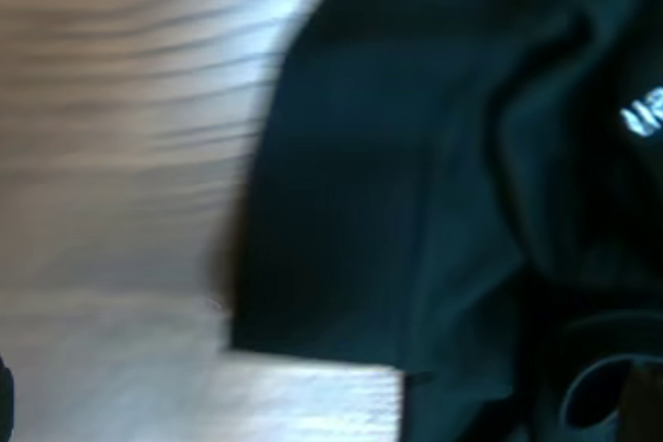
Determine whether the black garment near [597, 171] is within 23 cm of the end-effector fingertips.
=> Yes
